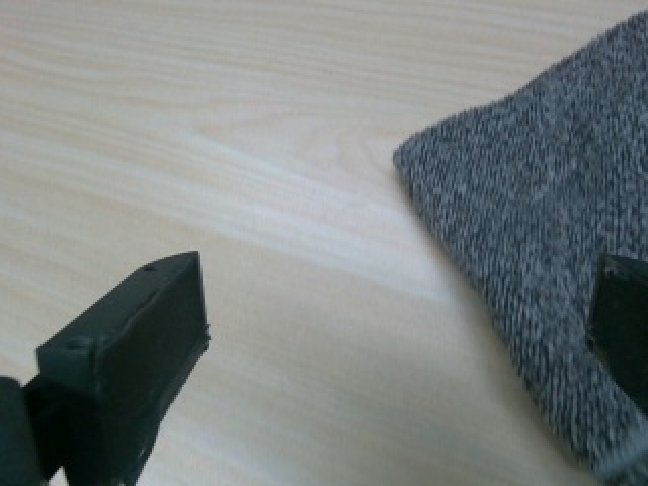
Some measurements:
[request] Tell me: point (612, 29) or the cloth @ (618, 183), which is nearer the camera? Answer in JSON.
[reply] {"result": "cloth @ (618, 183)"}
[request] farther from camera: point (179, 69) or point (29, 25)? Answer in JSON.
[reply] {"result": "point (29, 25)"}
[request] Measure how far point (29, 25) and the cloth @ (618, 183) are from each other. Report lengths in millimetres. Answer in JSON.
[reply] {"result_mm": 373}
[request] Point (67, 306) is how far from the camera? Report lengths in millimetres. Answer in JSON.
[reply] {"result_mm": 198}
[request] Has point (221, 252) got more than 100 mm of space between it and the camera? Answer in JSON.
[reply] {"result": true}
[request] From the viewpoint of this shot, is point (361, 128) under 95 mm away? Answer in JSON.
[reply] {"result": false}
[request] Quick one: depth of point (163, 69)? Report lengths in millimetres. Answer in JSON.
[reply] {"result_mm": 269}
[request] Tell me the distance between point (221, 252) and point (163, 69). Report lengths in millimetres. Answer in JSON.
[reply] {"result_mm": 138}
